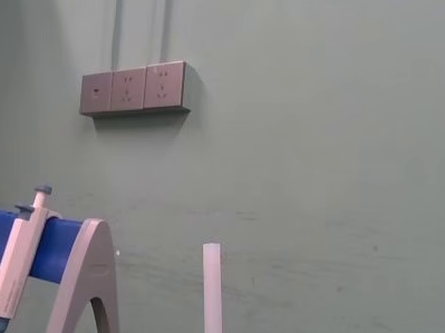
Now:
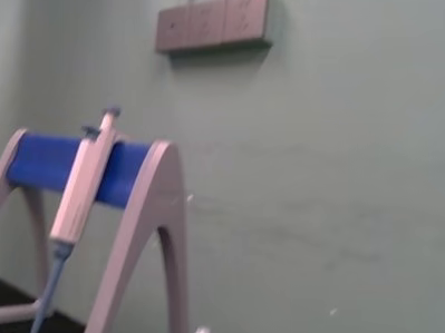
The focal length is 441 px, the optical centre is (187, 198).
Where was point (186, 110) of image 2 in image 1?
[112, 170]
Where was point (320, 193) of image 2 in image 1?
[238, 246]
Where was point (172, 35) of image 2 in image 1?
[96, 99]
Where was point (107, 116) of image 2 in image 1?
[39, 194]
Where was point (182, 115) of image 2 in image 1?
[107, 174]
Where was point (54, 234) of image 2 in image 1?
out of view
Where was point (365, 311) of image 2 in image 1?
out of view
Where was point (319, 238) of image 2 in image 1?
[240, 288]
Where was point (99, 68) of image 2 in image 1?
[23, 127]
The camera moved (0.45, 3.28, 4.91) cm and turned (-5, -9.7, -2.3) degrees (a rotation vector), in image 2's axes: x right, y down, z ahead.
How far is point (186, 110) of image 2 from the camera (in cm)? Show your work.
Match in image 1: (112, 170)
Lens distortion: small
Without the rotation = (112, 170) rotated by (5, 9.7, 2.3) degrees = (189, 130)
Shift in y = 130 - 110 = 20 px
Pixels from centre = 130 - 198 = -68 px
Depth = (focal length * move down - pixels from centre * move ahead) / shift = (441 * 3.28 - (-68) * 4.91) / 20 = (1446.48 - (-333.88)) / 20 = 1780.36 / 20 = 89.0 cm
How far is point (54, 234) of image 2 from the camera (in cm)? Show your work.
Match in image 1: out of view, so can't triangulate
Depth ~ 42.8 cm
